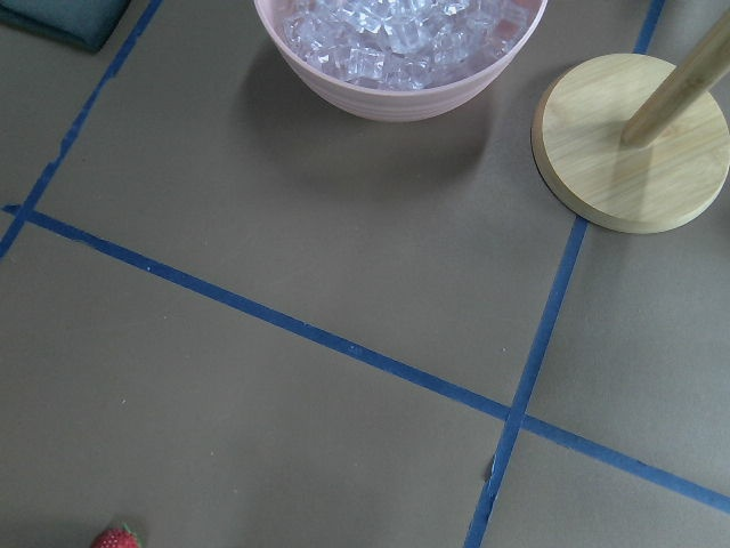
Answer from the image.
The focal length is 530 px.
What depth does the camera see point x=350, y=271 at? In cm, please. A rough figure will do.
Looks like 39 cm.
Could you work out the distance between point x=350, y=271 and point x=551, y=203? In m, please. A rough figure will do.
It comes to 0.16 m.
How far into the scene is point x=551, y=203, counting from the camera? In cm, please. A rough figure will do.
Depth: 40 cm.
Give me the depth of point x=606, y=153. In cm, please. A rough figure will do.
Point x=606, y=153 sits about 40 cm away.
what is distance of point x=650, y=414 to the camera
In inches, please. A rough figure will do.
Roughly 14 in from the viewpoint.
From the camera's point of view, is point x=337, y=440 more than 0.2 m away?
yes
